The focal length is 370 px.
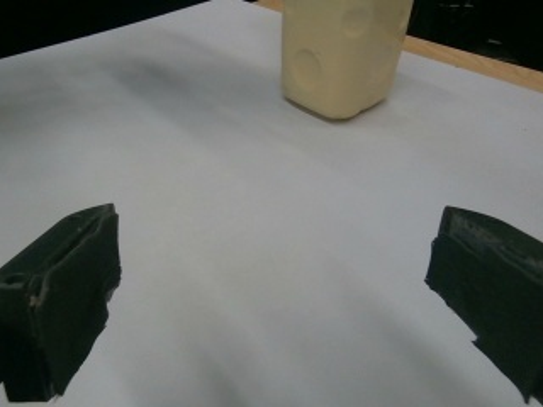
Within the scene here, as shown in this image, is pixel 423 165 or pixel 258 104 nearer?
pixel 423 165

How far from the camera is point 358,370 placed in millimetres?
173

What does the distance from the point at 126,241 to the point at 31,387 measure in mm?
175

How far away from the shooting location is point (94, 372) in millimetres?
168

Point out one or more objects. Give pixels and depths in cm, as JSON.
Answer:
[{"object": "cup", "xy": [343, 55], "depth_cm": 28.1}]

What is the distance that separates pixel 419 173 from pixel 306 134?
3.68 inches

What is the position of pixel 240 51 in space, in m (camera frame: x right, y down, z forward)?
(-0.039, -0.184, 0.444)

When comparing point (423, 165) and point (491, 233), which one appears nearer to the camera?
point (491, 233)

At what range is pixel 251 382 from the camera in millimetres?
168

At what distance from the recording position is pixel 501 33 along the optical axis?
166.2 cm

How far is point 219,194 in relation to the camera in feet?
0.851

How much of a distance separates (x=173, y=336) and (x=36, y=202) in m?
0.156

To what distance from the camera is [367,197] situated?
0.259m

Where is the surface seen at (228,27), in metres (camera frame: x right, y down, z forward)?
(-0.061, -0.243, 0.505)

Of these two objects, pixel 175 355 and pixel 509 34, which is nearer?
pixel 175 355

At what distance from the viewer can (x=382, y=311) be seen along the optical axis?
196 millimetres

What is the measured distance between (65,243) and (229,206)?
184 millimetres

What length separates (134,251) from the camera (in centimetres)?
22.1
